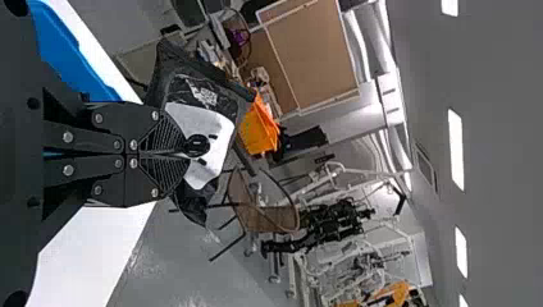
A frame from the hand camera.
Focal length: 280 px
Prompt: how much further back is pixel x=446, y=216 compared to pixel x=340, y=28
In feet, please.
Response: 5.8 ft

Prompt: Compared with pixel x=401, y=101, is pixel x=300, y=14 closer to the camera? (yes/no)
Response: Yes

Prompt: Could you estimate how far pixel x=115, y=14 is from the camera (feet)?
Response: 7.3 ft

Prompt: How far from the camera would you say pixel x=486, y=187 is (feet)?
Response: 10.9 ft

